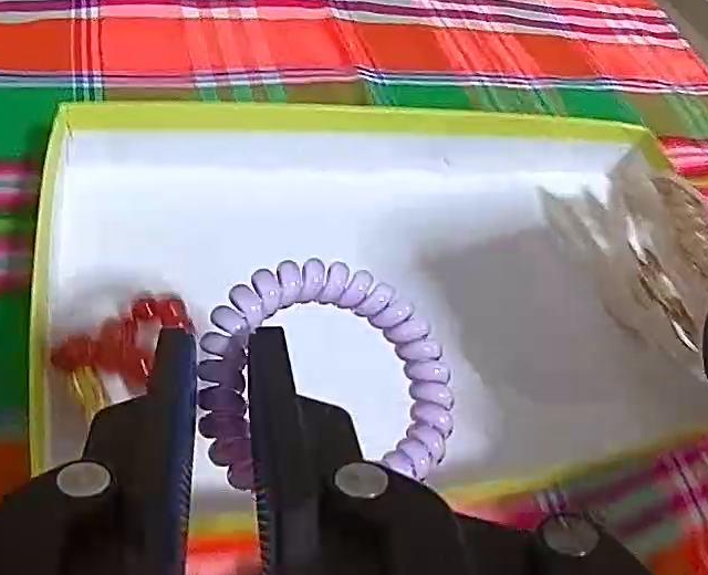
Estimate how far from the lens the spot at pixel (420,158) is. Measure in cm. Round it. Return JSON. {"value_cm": 29}
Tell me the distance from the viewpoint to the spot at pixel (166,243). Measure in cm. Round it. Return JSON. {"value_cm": 24}
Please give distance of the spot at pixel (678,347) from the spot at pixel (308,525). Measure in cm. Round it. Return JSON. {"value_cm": 23}
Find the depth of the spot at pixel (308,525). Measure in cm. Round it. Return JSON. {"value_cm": 8}
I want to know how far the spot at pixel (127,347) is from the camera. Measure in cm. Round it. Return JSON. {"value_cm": 19}
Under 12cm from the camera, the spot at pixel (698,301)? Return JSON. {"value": false}
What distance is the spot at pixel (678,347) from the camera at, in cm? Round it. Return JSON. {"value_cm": 26}
